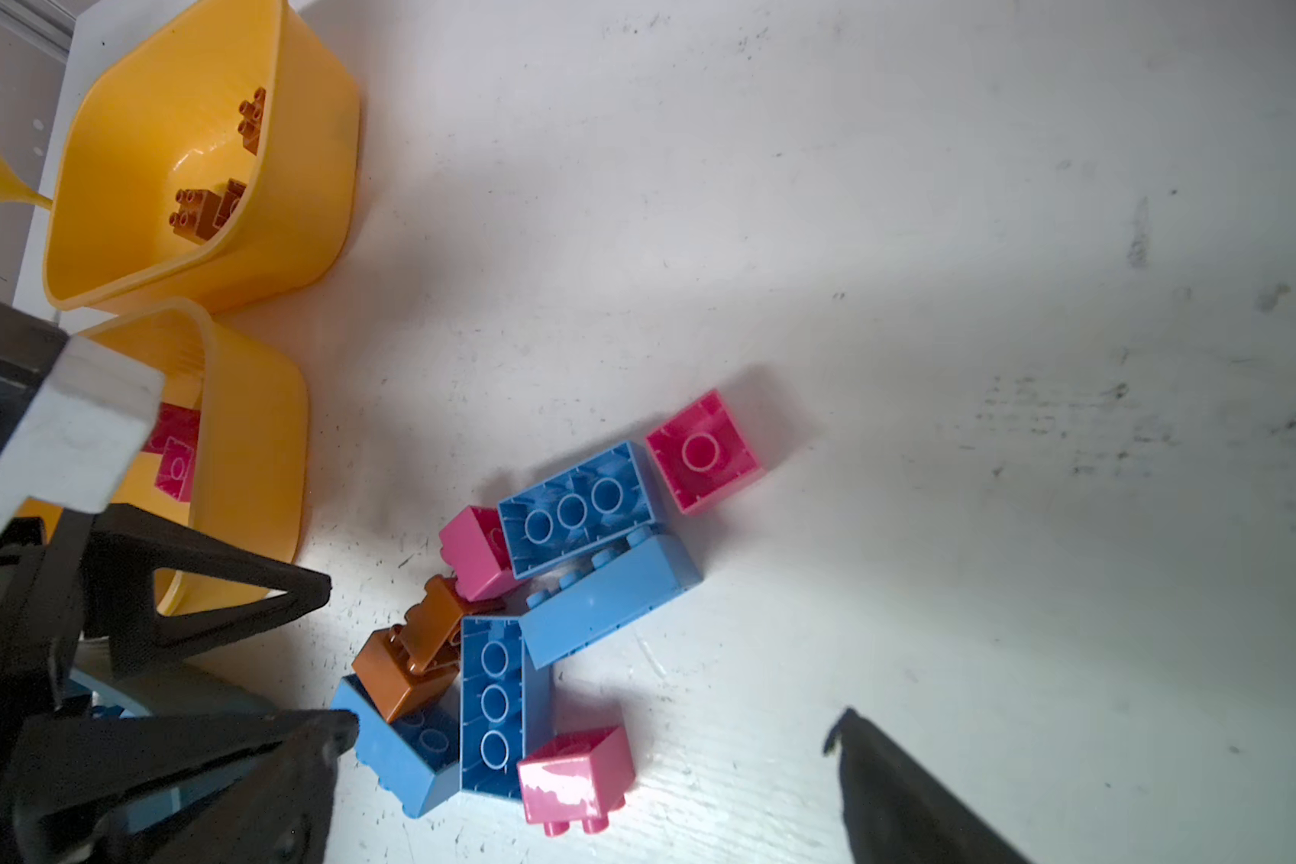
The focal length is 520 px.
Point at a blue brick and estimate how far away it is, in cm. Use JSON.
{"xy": [410, 752], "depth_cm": 20.9}
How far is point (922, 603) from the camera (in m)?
0.169
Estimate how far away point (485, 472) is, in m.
0.251
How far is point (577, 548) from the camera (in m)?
0.204
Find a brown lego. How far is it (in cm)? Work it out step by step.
Pixel: (400, 692)
Opposite edges: (360, 651), (435, 701)
Apparent span = √((435 - 360)² + (701 - 651)²) = 90 px
Real span ≈ 3.9 cm
Distance from the camera = focal length × real span / apparent span = 520 × 3.9 / 90 = 22.5 cm
